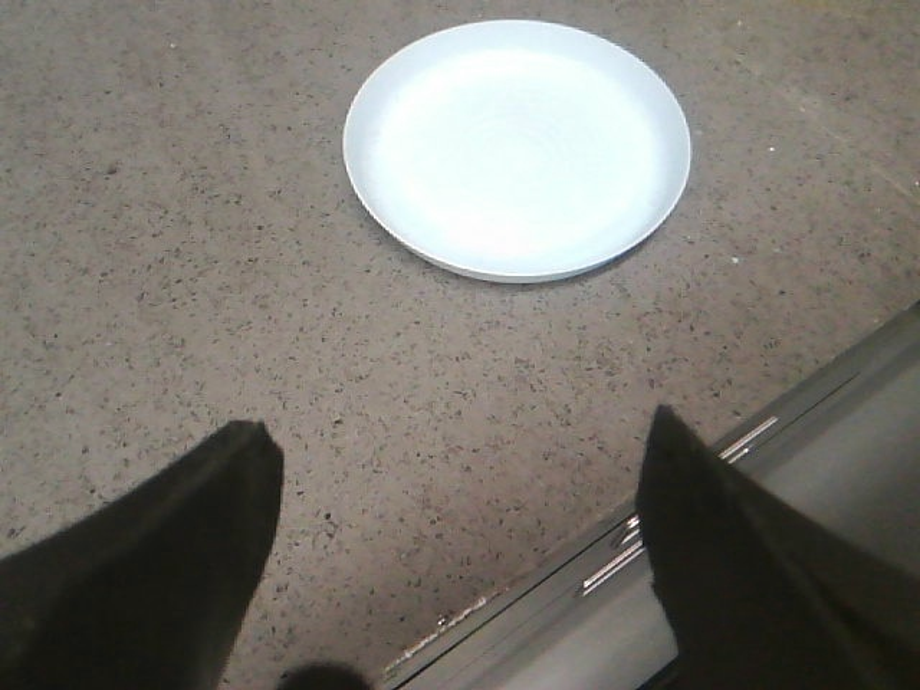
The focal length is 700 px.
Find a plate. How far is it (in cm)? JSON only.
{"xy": [515, 150], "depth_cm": 39.1}
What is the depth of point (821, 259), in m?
0.357
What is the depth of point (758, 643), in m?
0.081
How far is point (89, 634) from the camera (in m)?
0.069
